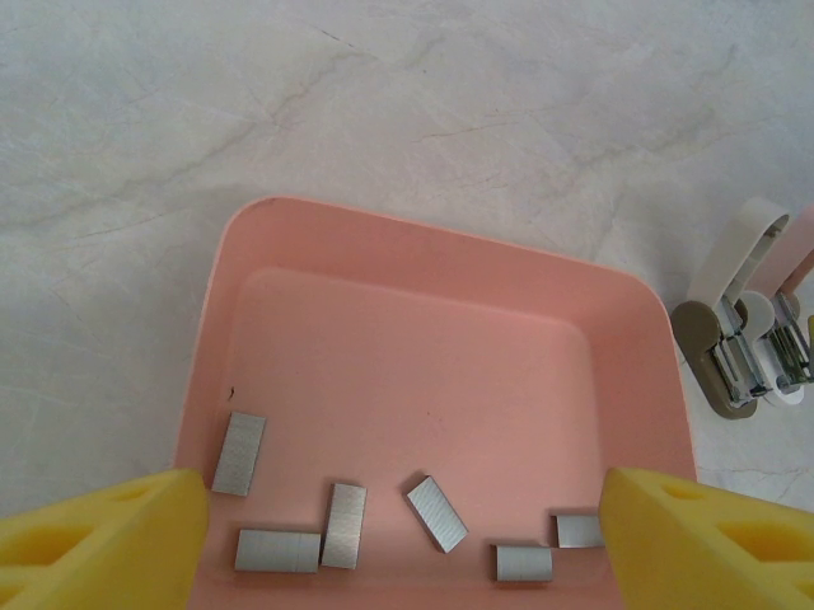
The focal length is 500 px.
(1) What's the move from fingertips to the salmon-pink rectangular plastic tray @ [434, 248], per gripper axis? Roughly is fine.
Solution: Right: 1 cm / up: 1 cm / forward: 12 cm
